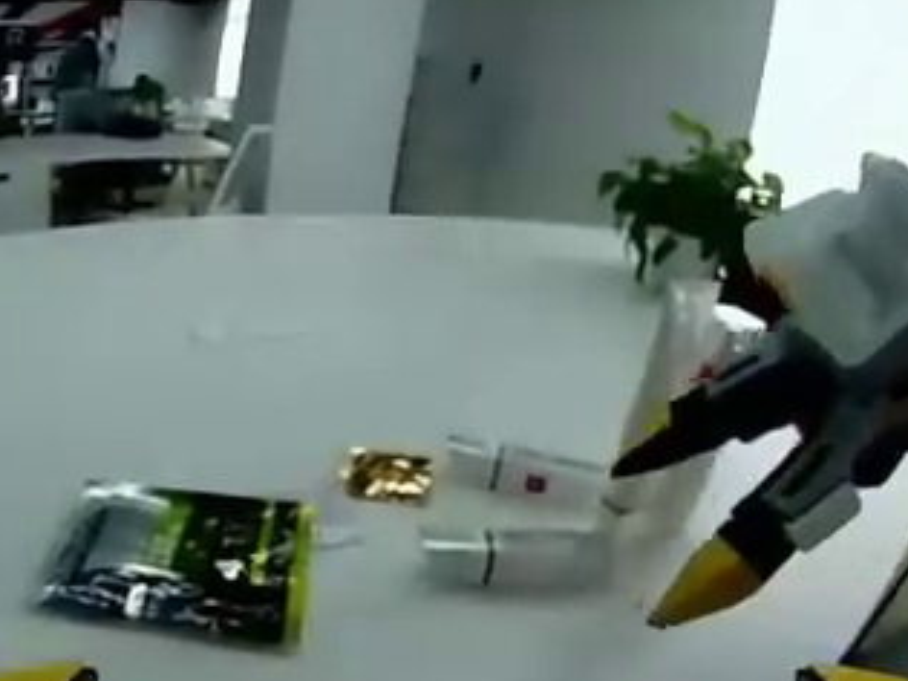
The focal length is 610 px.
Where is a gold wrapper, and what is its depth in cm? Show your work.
Pixel: (373, 474)
Opposite edges: (341, 471), (430, 482)
Apparent size = √((430 - 341)² + (482 - 471)²) = 90 px
Actual size ≈ 6.5 cm
Distance = focal length × actual size / apparent size = 610 × 6.5 / 90 = 44.1 cm
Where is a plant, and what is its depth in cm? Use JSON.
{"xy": [701, 197], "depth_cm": 97.8}
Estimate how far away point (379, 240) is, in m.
1.085
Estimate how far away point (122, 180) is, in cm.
287.3
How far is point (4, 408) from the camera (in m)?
0.417
